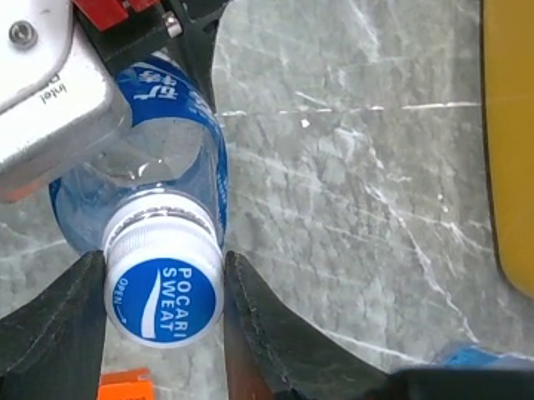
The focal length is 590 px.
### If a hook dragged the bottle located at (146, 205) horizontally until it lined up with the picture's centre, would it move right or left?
Right.

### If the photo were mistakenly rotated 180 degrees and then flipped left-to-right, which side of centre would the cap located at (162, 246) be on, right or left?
Left.

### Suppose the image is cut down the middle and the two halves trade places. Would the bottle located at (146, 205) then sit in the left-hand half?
No.

